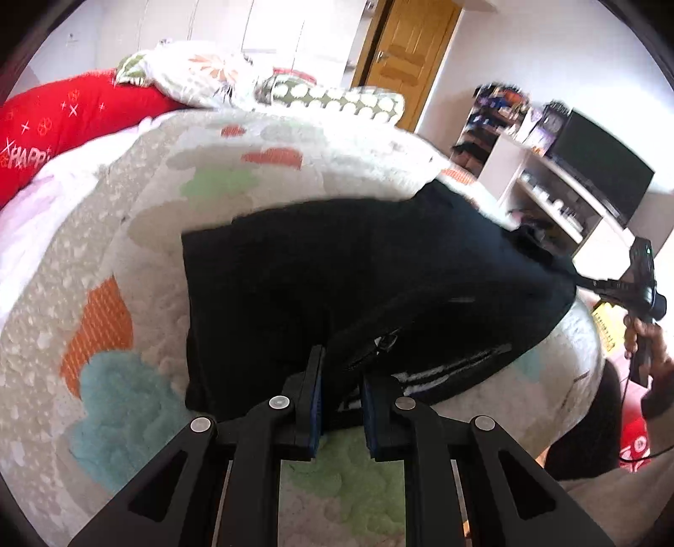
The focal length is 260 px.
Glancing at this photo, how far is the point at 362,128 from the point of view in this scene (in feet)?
1.994

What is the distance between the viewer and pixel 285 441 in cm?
6.1

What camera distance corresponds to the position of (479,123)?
193.7cm

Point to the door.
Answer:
(405,54)

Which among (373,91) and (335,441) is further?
(373,91)

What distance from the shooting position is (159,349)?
0.424ft

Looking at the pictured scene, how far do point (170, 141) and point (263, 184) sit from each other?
253 mm

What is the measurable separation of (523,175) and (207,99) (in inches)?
78.11

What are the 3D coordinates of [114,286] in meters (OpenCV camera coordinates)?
(-0.176, 0.000, 0.148)

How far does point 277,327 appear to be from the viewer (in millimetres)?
136

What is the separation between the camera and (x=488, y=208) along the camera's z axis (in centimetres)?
40.6

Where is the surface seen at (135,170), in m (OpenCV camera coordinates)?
(-0.296, -0.168, 0.263)

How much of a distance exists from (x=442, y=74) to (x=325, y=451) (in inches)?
145.31

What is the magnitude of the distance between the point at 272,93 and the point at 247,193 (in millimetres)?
541

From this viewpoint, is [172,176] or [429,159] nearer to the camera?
[172,176]

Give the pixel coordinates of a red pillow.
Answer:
(63, 122)

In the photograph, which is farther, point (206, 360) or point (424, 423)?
point (206, 360)

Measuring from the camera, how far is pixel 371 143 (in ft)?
1.719

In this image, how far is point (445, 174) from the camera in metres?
0.481

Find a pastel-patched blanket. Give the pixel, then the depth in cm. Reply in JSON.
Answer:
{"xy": [138, 236], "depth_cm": 18.8}
